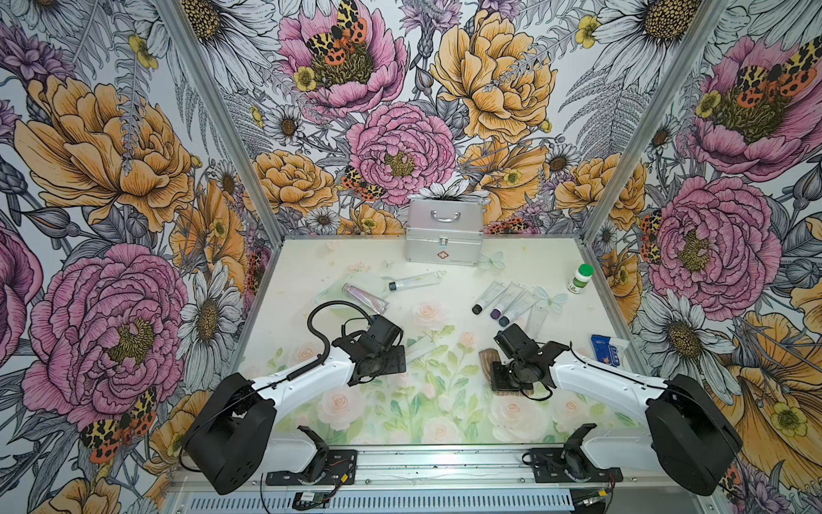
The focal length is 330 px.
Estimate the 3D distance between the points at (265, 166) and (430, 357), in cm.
78.8
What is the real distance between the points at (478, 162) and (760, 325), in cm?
76.9
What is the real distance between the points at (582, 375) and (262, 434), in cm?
50.3
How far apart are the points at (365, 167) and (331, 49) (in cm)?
33.1
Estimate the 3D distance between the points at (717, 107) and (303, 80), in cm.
99.1
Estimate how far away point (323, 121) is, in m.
0.934
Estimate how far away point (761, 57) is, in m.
0.636
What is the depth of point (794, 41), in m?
0.581
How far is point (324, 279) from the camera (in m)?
1.115
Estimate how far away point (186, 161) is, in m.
0.788
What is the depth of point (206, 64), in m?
0.813
